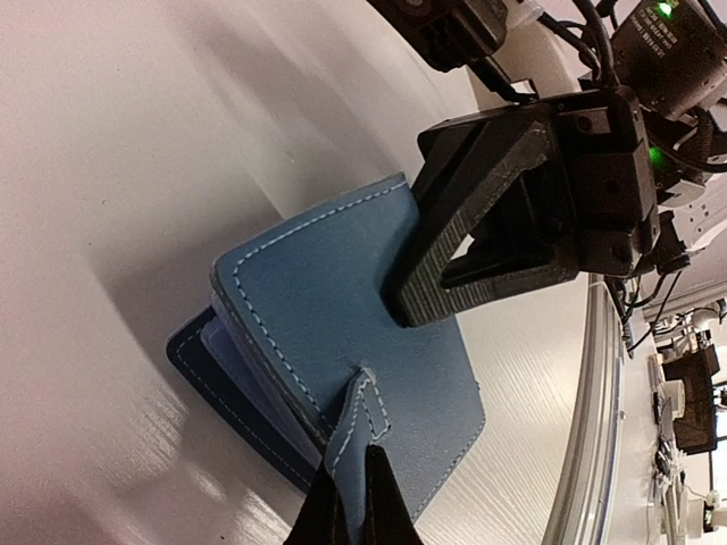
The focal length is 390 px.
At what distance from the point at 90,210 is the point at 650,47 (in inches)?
8.99

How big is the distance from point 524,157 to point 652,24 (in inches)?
4.26

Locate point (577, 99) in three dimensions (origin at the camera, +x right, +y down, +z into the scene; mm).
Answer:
(80, -60, 114)

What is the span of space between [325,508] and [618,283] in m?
0.581

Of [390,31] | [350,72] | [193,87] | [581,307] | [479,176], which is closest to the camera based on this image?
[479,176]

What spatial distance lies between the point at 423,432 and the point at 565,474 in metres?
0.222

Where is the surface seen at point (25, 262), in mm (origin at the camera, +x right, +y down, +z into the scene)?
(-89, -1, 79)

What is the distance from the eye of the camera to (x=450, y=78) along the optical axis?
1.066ft

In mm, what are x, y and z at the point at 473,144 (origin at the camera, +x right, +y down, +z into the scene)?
(42, -42, 126)

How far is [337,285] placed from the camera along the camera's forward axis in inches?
4.02

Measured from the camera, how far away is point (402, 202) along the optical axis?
4.78 inches

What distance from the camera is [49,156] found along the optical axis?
0.091 meters

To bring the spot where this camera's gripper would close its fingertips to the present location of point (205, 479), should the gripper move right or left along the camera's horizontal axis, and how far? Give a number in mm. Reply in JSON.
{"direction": "left", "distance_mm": 42}

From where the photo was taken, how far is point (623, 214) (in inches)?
4.66

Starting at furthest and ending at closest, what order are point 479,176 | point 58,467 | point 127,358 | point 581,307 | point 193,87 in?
point 581,307 → point 193,87 → point 479,176 → point 127,358 → point 58,467

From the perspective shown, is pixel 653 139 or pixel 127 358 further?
pixel 653 139

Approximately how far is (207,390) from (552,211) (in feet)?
0.420

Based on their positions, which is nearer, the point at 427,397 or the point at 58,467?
the point at 58,467

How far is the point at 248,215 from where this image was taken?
0.443ft

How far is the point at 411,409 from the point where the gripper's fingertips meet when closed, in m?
0.028

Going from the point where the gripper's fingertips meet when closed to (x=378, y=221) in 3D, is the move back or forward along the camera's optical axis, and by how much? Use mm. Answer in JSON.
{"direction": "forward", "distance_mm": 21}

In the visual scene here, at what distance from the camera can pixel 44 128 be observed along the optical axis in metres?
0.091

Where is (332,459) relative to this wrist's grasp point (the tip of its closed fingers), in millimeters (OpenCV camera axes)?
(-4, -9, -13)

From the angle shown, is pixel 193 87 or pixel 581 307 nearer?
pixel 193 87

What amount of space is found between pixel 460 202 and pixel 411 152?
4.80 inches

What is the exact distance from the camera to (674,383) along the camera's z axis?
0.621 meters

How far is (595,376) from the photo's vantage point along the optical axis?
0.331m
